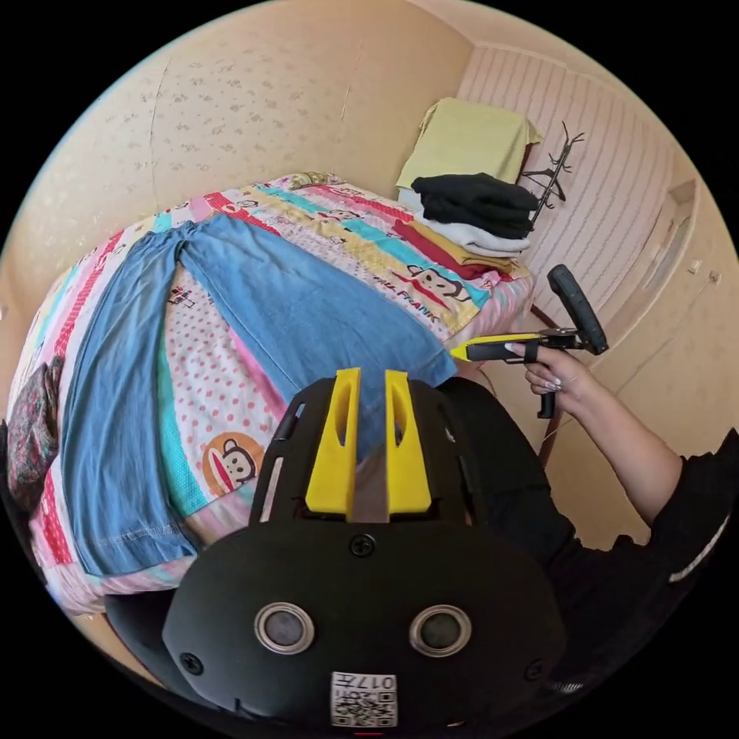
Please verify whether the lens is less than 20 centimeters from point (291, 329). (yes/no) no
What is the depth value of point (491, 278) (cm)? 52.6 centimeters
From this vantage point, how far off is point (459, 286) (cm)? 47.7 centimeters
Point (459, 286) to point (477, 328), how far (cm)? 13.0 centimeters
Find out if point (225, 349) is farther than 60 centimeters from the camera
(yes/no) no
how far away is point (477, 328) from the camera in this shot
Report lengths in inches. 16.6 inches
